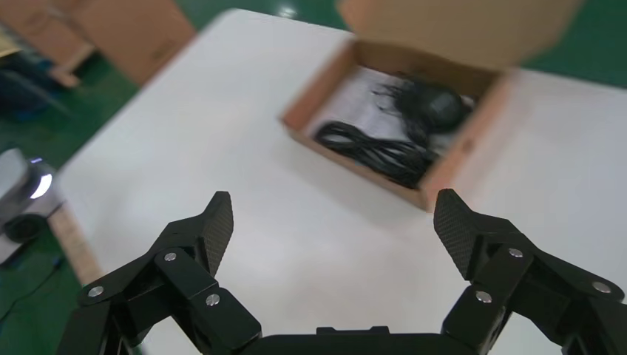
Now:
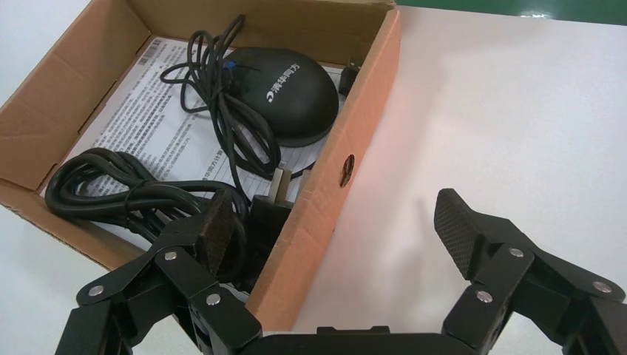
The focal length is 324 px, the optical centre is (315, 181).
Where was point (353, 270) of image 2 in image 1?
[455, 187]
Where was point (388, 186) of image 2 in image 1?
[479, 154]
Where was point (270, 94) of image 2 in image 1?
[428, 102]
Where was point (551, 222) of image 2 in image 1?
[558, 179]
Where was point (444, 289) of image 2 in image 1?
[498, 200]
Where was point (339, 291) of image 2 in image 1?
hidden
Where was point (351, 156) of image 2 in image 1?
[464, 135]
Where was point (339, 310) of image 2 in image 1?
hidden
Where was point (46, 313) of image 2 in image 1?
[299, 187]
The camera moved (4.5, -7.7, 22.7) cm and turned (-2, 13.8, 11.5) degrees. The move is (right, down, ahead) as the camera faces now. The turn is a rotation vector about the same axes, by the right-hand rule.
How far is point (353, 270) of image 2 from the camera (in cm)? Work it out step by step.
Match in image 1: (455, 187)
Lens distortion: small
With the camera's turn undone = (455, 187) rotated by (2, -13.8, -11.5) degrees = (368, 157)
Parallax in y = 157 - 270 = -113 px
Pixels from centre = 157 - 181 = -24 px
Depth = (focal length * move down - pixels from centre * move ahead) / parallax = (324 * (-7.7) - (-24) * 22.7) / (-113) = (-2494.8 - (-544.8)) / (-113) = -1950 / (-113) = 17.3 cm
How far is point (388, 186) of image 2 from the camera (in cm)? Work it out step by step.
Match in image 1: (479, 154)
Lens distortion: small
With the camera's turn undone = (479, 154) rotated by (2, -13.8, -11.5) degrees = (382, 123)
Parallax in y = 123 - 186 = -63 px
Pixels from centre = 123 - 181 = -58 px
Depth = (focal length * move down - pixels from centre * move ahead) / parallax = (324 * (-7.7) - (-58) * 22.7) / (-63) = (-2494.8 - (-1316.6)) / (-63) = -1178.2 / (-63) = 18.7 cm
